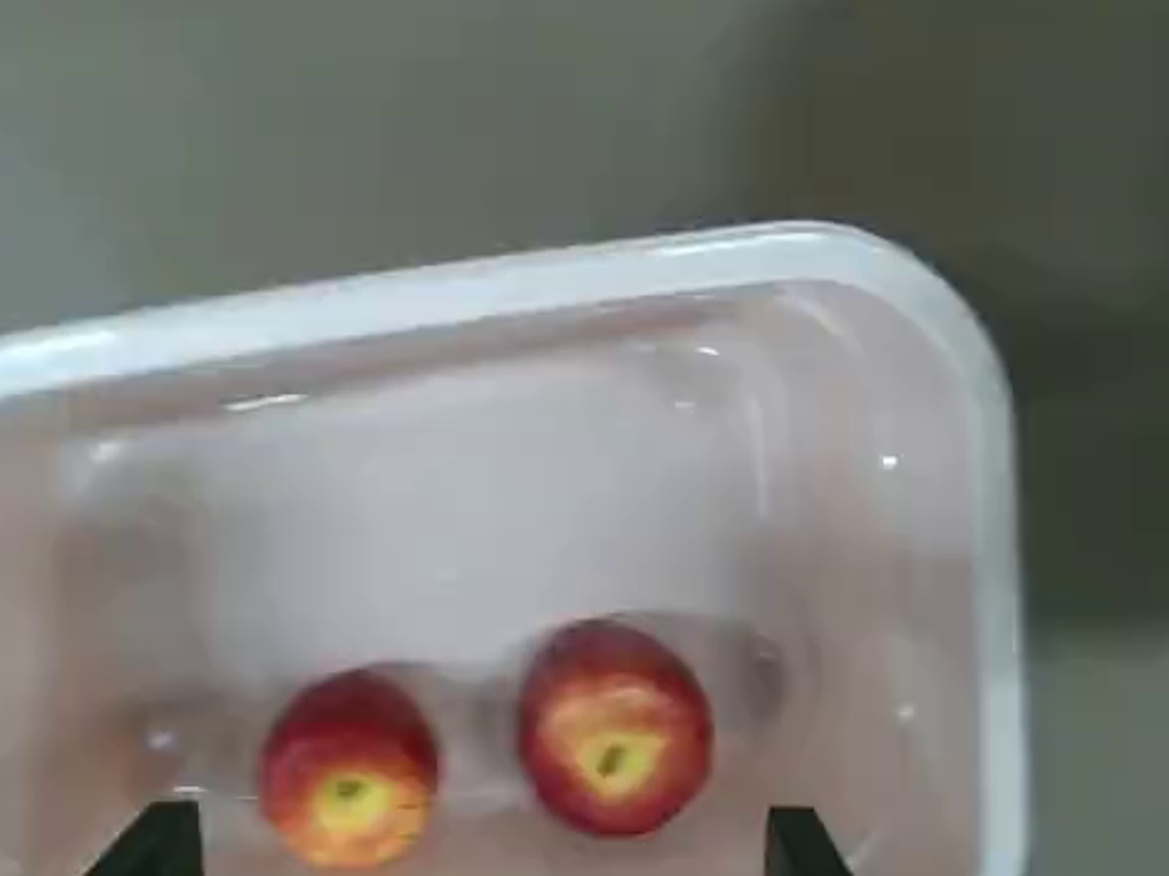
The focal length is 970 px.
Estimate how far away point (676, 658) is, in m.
0.395
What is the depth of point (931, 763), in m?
0.330
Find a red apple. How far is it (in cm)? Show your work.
Pixel: (616, 718)
Opposite edges: (615, 621), (615, 835)
Apparent size = 835 − 621 = 214 px
True size ≈ 8.3 cm
Depth = focal length × true size / apparent size = 970 × 8.3 / 214 = 37.6 cm
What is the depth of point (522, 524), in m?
0.392
